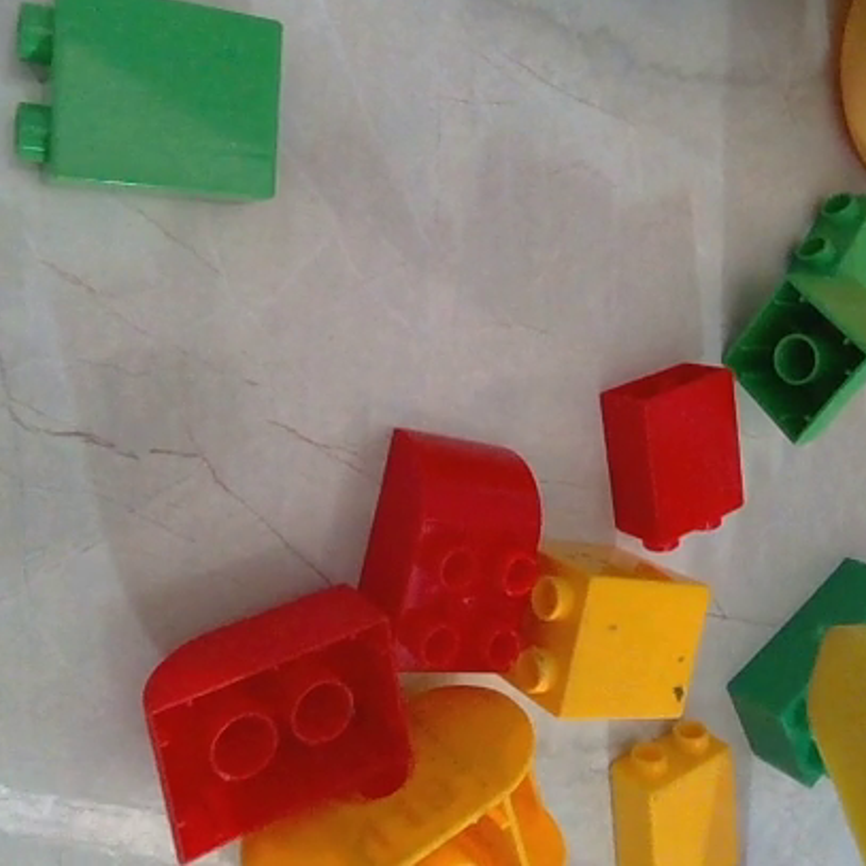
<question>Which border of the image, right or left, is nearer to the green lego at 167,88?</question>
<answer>left</answer>
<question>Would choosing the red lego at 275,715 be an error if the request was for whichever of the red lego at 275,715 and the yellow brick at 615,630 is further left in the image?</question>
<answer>no</answer>
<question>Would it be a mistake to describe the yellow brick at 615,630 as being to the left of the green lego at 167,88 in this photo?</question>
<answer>yes</answer>
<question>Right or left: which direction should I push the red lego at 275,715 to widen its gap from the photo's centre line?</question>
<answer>left</answer>
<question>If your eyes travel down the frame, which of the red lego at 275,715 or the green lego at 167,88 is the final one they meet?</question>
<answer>the red lego</answer>
